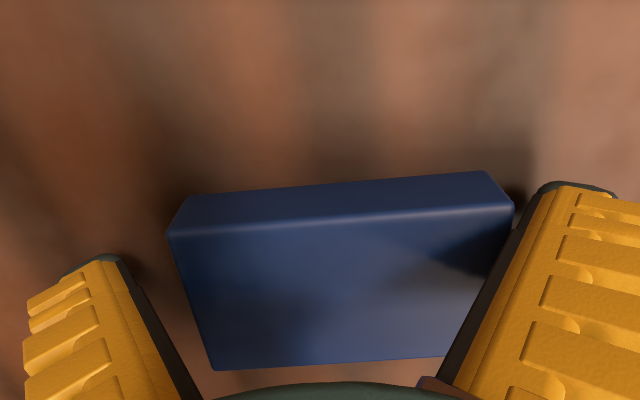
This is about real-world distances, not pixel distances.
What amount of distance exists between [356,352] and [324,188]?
0.174ft

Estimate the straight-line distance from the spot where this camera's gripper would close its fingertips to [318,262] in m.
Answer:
0.01

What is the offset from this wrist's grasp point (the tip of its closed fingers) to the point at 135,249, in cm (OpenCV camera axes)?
(-6.3, -0.2, 1.3)

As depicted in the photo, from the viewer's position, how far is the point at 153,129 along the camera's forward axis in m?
0.11

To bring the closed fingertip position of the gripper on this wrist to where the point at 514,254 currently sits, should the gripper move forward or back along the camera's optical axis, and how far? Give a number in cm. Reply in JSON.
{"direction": "back", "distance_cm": 3.3}

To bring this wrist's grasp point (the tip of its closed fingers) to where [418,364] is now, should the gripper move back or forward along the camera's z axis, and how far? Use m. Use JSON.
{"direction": "forward", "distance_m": 0.041}

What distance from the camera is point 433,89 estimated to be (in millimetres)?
104

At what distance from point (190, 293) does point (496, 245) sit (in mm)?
84

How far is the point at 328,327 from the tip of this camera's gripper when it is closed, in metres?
0.02

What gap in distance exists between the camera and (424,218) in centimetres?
9.9

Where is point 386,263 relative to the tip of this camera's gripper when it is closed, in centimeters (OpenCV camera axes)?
(1.6, -0.1, -1.1)

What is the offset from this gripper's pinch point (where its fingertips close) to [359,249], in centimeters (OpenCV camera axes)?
(0.8, -0.5, -1.3)

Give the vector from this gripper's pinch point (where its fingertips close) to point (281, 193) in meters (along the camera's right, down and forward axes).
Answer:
(-0.013, -0.020, -0.003)

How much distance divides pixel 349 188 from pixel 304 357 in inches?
2.21

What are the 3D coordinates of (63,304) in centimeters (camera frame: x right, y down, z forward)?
(-6.1, 2.5, 9.4)

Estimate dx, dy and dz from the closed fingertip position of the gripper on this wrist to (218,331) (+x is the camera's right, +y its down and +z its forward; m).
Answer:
(-0.033, 0.021, 0.002)

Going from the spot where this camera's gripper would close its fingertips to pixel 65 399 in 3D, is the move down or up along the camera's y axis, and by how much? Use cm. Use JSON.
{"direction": "down", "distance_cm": 1.8}

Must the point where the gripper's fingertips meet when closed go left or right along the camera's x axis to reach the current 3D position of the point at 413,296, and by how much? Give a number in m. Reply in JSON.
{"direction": "right", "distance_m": 0.024}

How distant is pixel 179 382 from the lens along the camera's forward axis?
72 millimetres

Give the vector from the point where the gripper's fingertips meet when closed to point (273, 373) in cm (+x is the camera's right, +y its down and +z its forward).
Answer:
(-2.1, 5.2, 4.4)
